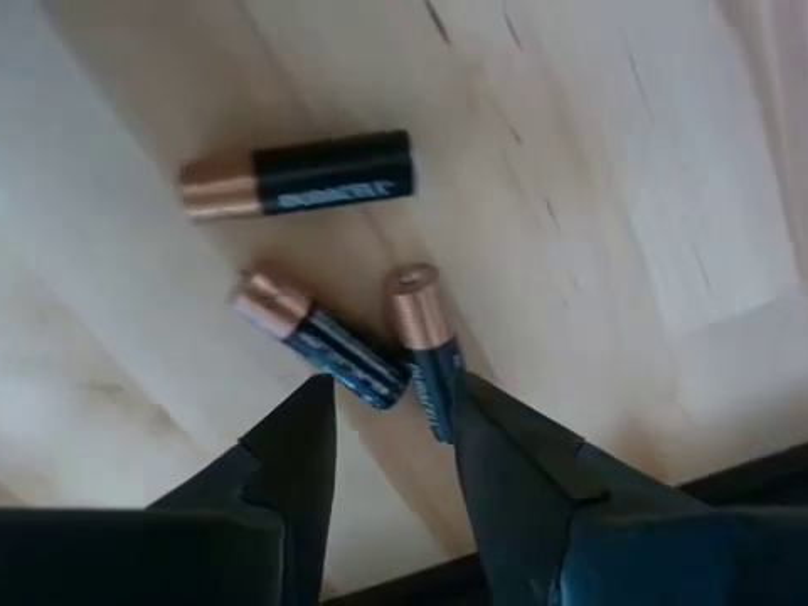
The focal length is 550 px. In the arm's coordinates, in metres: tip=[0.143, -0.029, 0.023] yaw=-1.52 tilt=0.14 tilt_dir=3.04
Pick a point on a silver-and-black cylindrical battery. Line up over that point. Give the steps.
Silver-and-black cylindrical battery: at (273, 303)
Where the gripper would land: (382, 320)
Error right in the picture ≈ -0.026 m
Error up in the picture ≈ 0.008 m
Picture right, in the arm's axes = (cos(yaw), sin(yaw)) = (cos(-1.52), sin(-1.52)) = (0.051, -0.999)
Picture up, in the arm's axes = (-sin(yaw), cos(yaw)) = (0.999, 0.051)
Move = error right · picture right + error up · picture up = -0.026 · (0.051, -0.999) + 0.008 · (0.999, 0.051) = (0.007, 0.026) m
New position = tip + move = (0.143, -0.029) + (0.007, 0.026) = (0.150, -0.003) m
Distance to move = √(0.007² + 0.026²) = 0.027 m
Lined up to begin with (within 0.02 m)? 0.027 ≥ 0.02, so no
